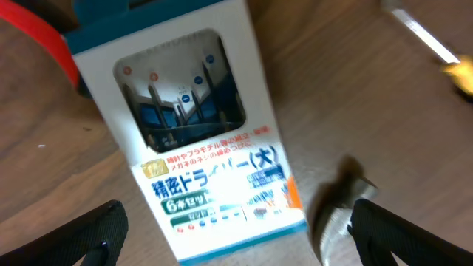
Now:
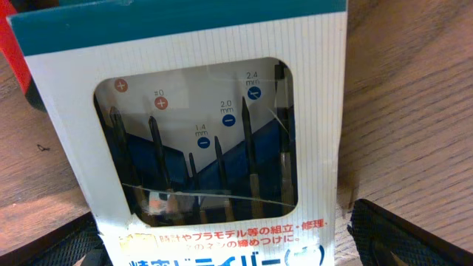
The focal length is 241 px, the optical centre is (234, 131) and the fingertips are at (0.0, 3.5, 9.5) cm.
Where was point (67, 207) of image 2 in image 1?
[108, 171]
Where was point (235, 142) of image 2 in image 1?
[205, 94]
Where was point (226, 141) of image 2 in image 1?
[199, 94]
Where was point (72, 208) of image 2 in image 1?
[111, 172]
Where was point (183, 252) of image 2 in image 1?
[184, 167]
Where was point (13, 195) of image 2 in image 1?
[72, 169]
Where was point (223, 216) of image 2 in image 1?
[204, 136]
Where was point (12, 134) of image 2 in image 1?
[66, 124]
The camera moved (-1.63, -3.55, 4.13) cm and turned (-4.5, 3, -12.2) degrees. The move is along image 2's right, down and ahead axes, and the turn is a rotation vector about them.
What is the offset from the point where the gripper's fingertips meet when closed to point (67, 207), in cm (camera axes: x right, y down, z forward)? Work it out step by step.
In image 1: (108, 171)
Lens distortion: small
Without the rotation = (108, 171) rotated by (4.5, -3, 12.2) degrees = (89, 123)
Parallax in y = 123 − 207 = -84 px
Pixels from centre = 123 − 131 = -8 px
Depth = (focal length × move down − pixels from centre × move ahead) / parallax = (241 × (-3.55) − (-8) × 4.13) / (-84) = (-855.55 − (-33.04)) / (-84) = -822.51 / (-84) = 9.8 cm
Right of the camera = (x − centre x) × depth / focal length = (67 − 234) × 9.8 / 241 = -6.8 cm
Down from the camera = (y − centre y) × depth / focal length = (207 − 131) × 9.8 / 241 = 3.1 cm
Offset = (right, down, depth) − fingertips = (-6.8, 3.1, 9.8) − (0.0, 3.5, 9.5) = (-6.8, -0.4, 0.3) cm
If I closed now, would that point be between the fingertips? no
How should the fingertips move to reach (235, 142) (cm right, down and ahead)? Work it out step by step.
In image 1: (205, 94)
Lens distortion: small
Without the rotation = (205, 94) rotated by (4.5, -3, 12.2) degrees = (202, 67)
Parallax in y = 67 − 142 = -75 px
Pixels from centre = 67 − 131 = -64 px
Depth = (focal length × move down − pixels from centre × move ahead) / parallax = (241 × (-3.55) − (-64) × 4.13) / (-75) = (-855.55 − (-264.32)) / (-75) = -591.23 / (-75) = 7.9 cm
Right of the camera = (x − centre x) × depth / focal length = (235 − 234) × 7.9 / 241 = 0.0 cm
Down from the camera = (y − centre y) × depth / focal length = (142 − 131) × 7.9 / 241 = 0.4 cm
Offset = (right, down, depth) − fingertips = (0.0, 0.4, 7.9) − (0.0, 3.5, 9.5) = (0.0, -3.1, -1.6) cm
If I closed now, would that point be between the fingertips? no
